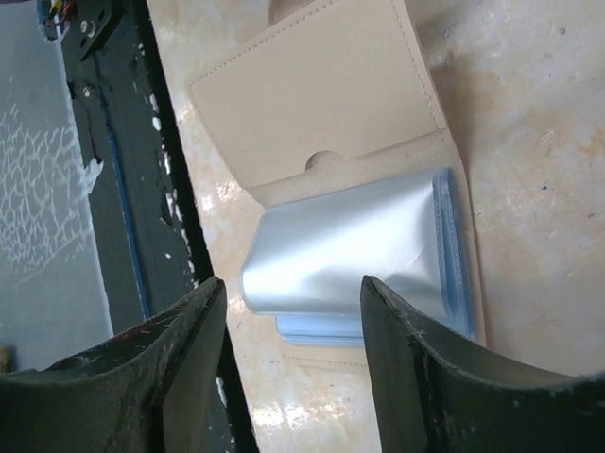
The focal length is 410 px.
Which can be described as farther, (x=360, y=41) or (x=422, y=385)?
(x=360, y=41)

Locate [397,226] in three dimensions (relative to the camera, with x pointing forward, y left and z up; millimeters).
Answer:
(160, -37, 0)

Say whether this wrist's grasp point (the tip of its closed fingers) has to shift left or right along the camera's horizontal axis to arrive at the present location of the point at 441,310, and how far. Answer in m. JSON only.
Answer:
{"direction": "right", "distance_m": 0.055}

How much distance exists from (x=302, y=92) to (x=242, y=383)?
170 mm

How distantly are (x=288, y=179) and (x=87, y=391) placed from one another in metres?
0.163

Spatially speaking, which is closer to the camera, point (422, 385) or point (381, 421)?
point (422, 385)

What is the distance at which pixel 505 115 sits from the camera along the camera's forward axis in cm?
14.8

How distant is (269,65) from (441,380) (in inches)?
5.63

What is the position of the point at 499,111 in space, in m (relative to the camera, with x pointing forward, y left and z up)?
(0.149, -0.072, 0.042)

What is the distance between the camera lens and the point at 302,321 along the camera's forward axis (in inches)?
7.79

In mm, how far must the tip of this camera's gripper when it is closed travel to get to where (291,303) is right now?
38

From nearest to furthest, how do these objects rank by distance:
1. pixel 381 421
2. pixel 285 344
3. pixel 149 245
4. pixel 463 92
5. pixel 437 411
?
pixel 437 411
pixel 381 421
pixel 463 92
pixel 285 344
pixel 149 245

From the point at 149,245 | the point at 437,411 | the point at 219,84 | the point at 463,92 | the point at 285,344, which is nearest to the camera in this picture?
the point at 437,411

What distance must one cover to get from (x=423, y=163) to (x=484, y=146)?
0.079ft

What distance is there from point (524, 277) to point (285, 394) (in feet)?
0.452

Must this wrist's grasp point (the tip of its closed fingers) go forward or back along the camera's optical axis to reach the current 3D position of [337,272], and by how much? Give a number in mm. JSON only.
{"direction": "forward", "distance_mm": 21}

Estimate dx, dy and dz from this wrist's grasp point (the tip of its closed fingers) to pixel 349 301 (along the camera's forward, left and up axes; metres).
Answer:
(0.021, -0.023, -0.010)

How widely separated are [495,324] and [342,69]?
11.2 centimetres

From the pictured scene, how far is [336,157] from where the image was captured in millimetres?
192

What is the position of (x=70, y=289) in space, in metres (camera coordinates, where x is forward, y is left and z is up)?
(0.381, 0.218, -0.059)

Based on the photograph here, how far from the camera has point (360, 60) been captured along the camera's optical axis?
0.499 feet

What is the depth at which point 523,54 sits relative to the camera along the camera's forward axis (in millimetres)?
144

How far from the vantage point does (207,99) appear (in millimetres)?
195

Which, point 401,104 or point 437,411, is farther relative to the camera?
point 401,104

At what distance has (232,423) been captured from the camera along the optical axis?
25.0 cm

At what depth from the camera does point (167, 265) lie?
11.24 inches

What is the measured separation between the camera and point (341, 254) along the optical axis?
0.557 ft
